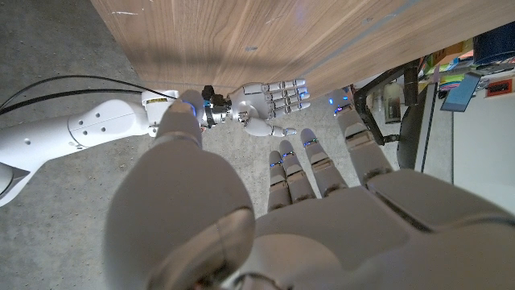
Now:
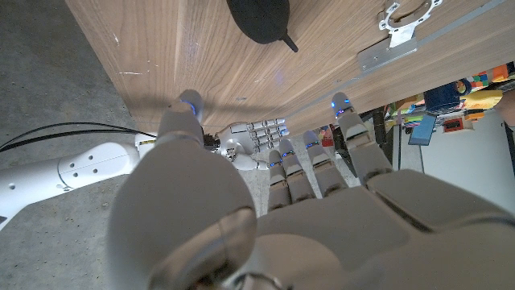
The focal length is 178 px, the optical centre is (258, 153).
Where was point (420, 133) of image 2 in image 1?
[456, 97]
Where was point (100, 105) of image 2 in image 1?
[109, 65]
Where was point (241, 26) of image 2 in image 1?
out of view
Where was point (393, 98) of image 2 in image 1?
[434, 46]
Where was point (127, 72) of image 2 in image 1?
[120, 12]
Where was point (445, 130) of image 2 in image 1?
[488, 94]
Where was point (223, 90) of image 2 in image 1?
[230, 36]
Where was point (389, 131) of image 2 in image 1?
[422, 92]
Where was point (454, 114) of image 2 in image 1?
[503, 75]
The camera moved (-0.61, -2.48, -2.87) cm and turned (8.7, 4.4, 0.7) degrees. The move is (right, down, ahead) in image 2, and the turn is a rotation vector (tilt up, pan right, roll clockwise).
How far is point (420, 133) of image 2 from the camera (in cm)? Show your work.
Same point in image 1: (456, 97)
Lens distortion: small
Without the rotation = (456, 97) rotated by (-8.7, -4.4, -0.7) degrees = (422, 127)
Parallax in y = 127 - 133 = -6 px, too small to triangulate
Depth ≈ 126.3 cm
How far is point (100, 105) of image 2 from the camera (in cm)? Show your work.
Same point in image 1: (109, 65)
Lens distortion: small, but non-square pixels can throw off triangulation
Depth ≈ 73.3 cm
